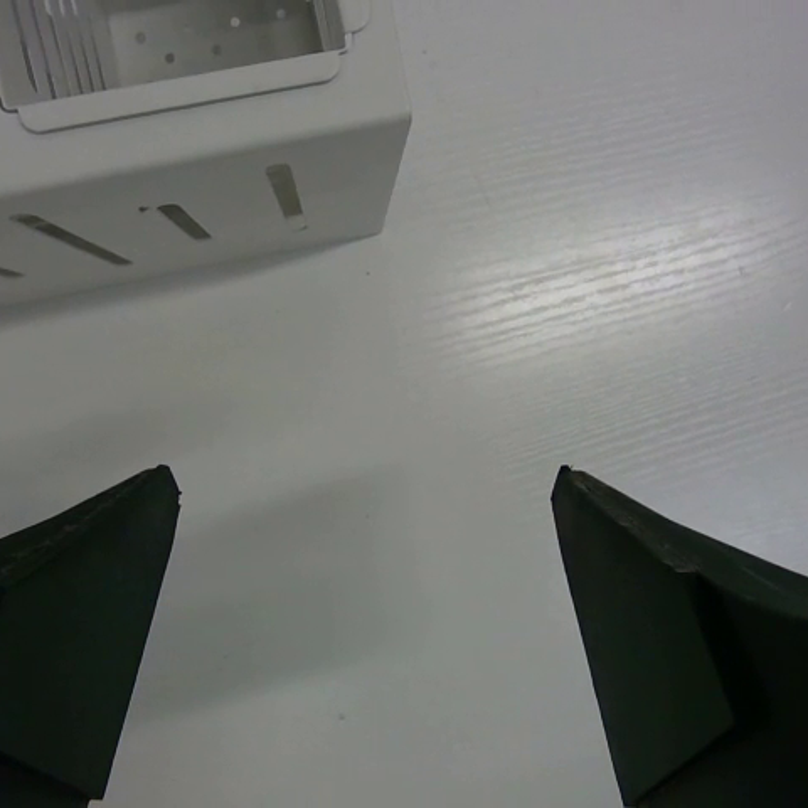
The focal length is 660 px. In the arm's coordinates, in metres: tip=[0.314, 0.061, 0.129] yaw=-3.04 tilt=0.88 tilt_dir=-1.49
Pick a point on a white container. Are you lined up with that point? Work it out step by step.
White container: pixel (106, 142)
Where the gripper would land if lowered vertically: (367, 451)
Error right in the image: about -0.054 m
Error up in the image: about 0.075 m
Image right, in the arm's axes = (cos(yaw), sin(yaw)) = (cos(-3.04), sin(-3.04)) = (-0.995, -0.101)
Image up, in the arm's axes = (-sin(yaw), cos(yaw)) = (0.101, -0.995)
Move = error right * image right + error up * image up = -0.054 * (-0.995, -0.101) + 0.075 * (0.101, -0.995) = (0.061, -0.069) m
Goal = tip + move = (0.314, 0.061) + (0.061, -0.069) = (0.375, -0.008) m
Distance to move = sqrt(0.061^2 + (-0.069)^2) = 0.092 m
Lined up (within 0.02 m)? 0.092 >= 0.02, so no
